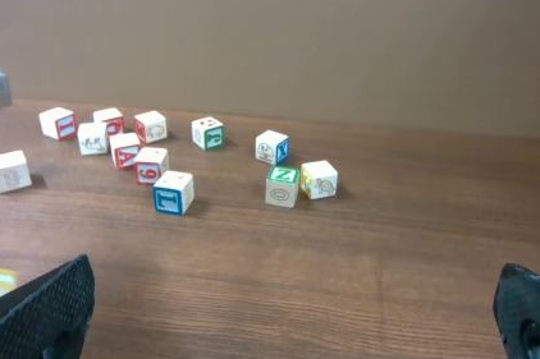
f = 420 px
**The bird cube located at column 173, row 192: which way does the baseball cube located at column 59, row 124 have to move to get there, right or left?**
right

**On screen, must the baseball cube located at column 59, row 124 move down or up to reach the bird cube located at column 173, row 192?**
down

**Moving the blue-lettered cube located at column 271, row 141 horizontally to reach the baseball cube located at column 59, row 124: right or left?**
left

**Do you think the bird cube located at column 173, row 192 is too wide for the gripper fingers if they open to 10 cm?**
nope

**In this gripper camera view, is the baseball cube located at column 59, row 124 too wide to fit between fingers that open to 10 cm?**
nope

